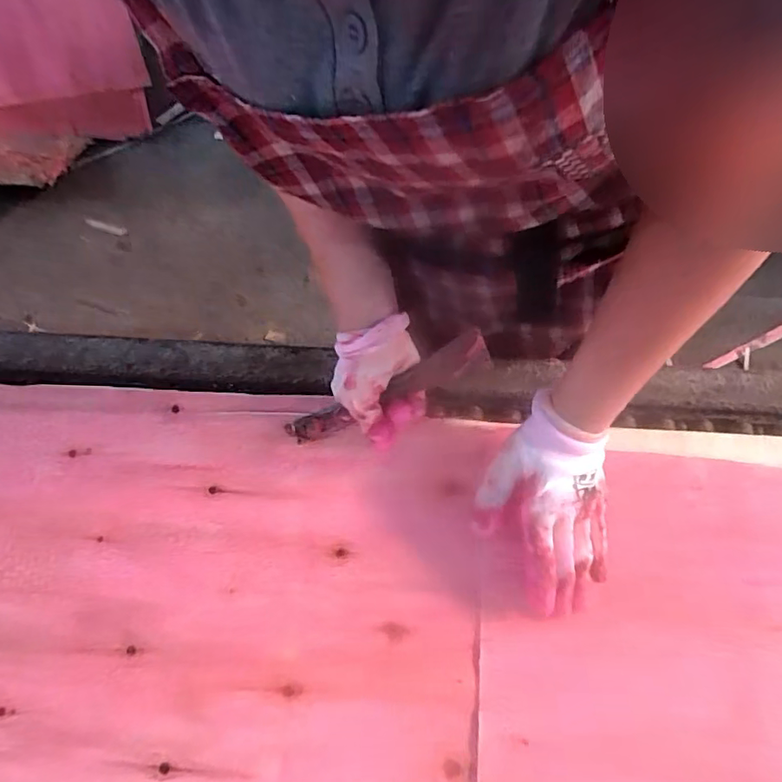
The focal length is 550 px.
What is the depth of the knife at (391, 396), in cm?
52.1
